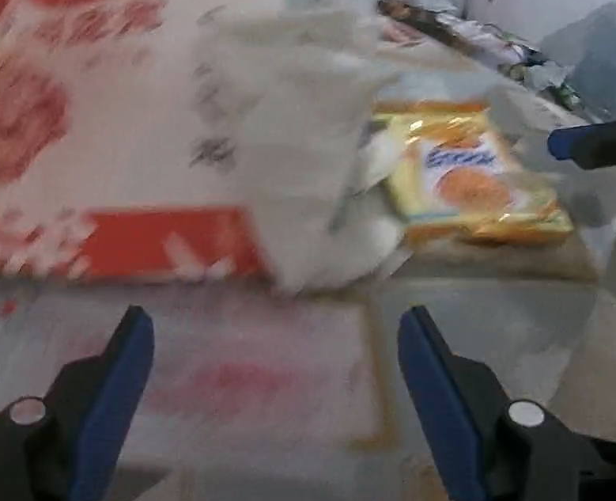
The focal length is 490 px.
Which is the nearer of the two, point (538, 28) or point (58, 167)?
point (58, 167)

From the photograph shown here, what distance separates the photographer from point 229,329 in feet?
0.603

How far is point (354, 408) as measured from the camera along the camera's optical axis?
0.171 metres

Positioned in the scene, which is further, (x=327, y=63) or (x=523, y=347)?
(x=523, y=347)

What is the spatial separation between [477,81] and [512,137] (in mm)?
76

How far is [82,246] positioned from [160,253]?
3.2 centimetres

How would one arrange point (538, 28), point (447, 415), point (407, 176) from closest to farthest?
point (447, 415)
point (407, 176)
point (538, 28)

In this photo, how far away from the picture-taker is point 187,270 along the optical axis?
0.609ft

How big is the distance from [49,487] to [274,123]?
0.470ft

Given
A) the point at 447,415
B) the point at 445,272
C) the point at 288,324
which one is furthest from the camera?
the point at 445,272

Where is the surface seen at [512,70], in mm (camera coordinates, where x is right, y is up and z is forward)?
(654, 545, 1350)

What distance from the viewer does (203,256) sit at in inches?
7.38

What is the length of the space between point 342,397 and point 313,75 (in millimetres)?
118

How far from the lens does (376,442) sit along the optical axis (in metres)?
0.163

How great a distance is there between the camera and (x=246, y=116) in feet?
0.585

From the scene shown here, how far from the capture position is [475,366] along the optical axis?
0.094m

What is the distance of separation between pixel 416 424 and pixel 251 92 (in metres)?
0.140

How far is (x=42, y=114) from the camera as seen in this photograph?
185 mm

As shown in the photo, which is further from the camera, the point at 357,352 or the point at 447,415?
the point at 357,352

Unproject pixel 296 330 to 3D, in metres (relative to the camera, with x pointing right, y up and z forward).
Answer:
(-0.004, -0.031, 0.189)

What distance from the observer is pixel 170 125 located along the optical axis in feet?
0.628

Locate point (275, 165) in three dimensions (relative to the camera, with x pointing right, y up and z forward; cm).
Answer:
(-1.2, 3.1, 17.6)
